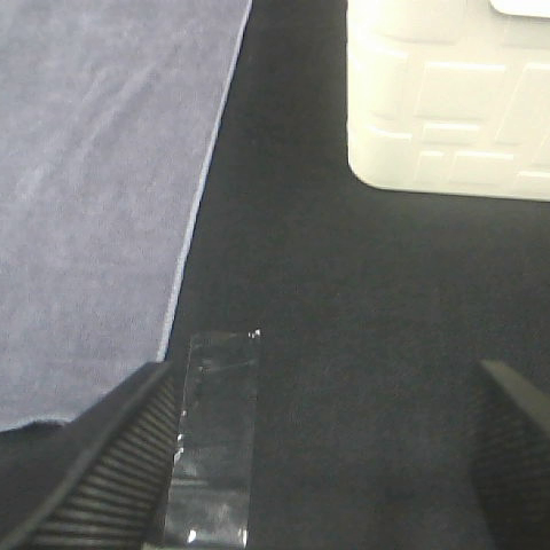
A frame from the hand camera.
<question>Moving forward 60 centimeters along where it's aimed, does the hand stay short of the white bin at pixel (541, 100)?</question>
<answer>nope</answer>
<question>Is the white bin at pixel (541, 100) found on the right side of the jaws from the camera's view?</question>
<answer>yep</answer>
